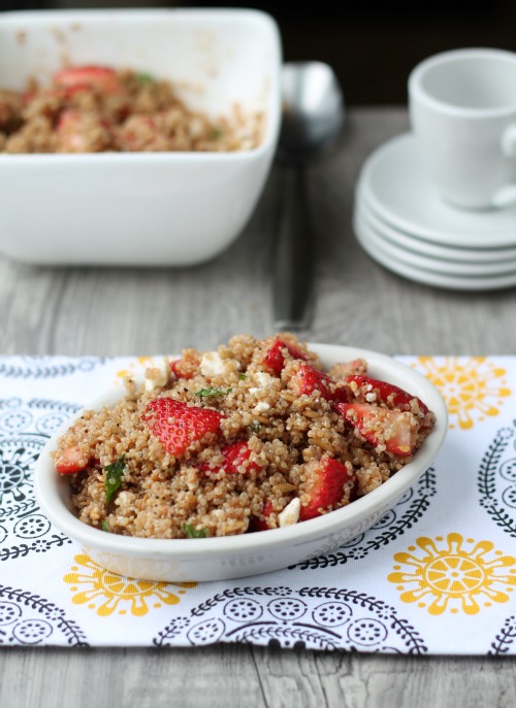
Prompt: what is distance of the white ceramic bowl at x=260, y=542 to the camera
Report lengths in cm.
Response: 53.7 centimetres

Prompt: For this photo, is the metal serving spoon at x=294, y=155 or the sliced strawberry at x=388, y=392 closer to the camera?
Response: The sliced strawberry

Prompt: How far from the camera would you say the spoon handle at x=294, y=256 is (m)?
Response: 0.785 metres

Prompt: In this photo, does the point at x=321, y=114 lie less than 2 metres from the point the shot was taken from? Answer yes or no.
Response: Yes

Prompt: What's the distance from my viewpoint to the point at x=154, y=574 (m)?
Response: 0.556 metres

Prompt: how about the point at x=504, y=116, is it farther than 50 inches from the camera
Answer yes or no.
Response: No

